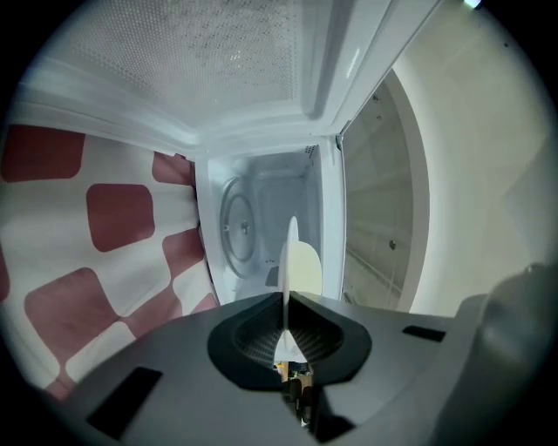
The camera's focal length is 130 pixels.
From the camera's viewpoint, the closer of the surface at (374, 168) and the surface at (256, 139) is the surface at (256, 139).
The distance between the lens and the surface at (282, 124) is 13.2 centimetres.
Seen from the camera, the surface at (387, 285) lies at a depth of 271.4 centimetres.
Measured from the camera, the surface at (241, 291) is 27.6 centimetres away.
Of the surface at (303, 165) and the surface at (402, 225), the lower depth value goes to the surface at (303, 165).
